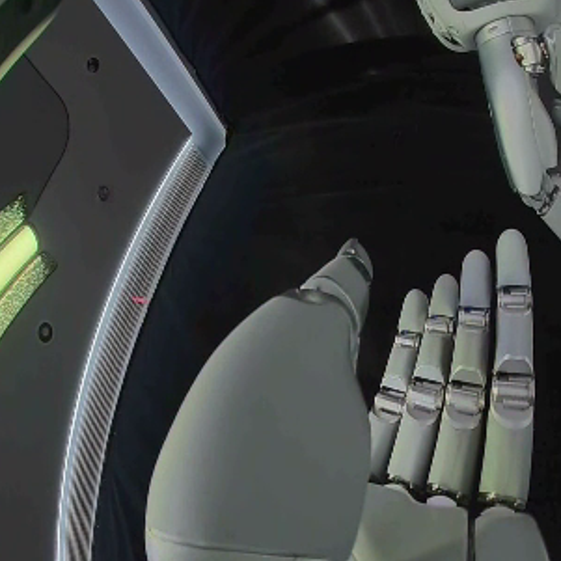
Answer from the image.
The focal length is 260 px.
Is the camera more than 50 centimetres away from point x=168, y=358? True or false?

true

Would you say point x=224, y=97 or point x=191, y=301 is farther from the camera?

point x=224, y=97

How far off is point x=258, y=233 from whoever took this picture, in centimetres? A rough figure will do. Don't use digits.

one hundred eight centimetres

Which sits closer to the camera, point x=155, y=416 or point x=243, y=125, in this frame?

point x=155, y=416

